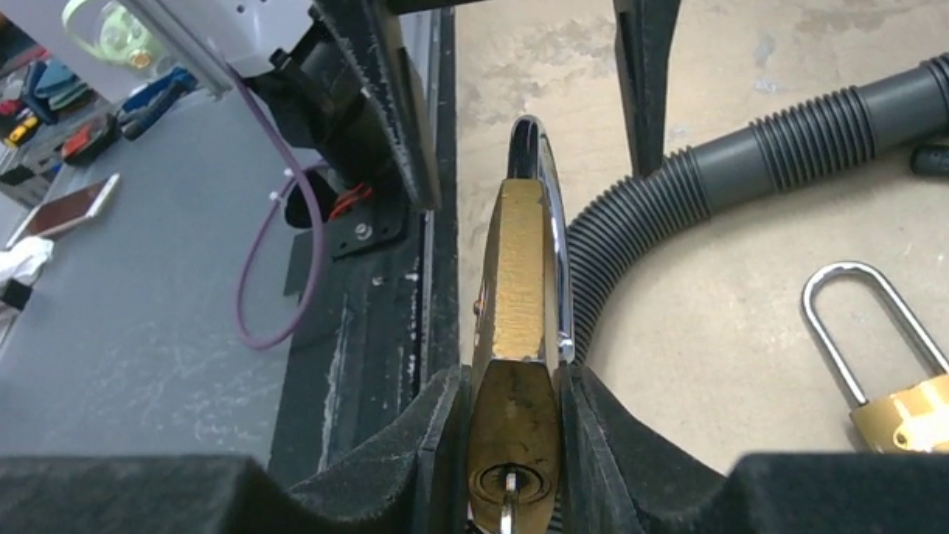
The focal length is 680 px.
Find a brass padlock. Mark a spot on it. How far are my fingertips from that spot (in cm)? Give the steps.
Where the fingertips would meet: pixel (513, 392), depth: about 14.6 cm
Brass padlock: pixel (940, 418), depth: about 29.7 cm
Ahead = object depth - fingertip depth = 29.7 - 14.6 = 15.1 cm
Right of the fingertips: about 18.7 cm
Down from the fingertips: about 5.0 cm
Distance = sqrt(ahead^2 + right^2 + down^2) = sqrt(15.1^2 + 18.7^2 + 5.0^2) = 24.5 cm
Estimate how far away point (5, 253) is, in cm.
76.8
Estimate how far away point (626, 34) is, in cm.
20.9
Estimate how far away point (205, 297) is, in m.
0.61
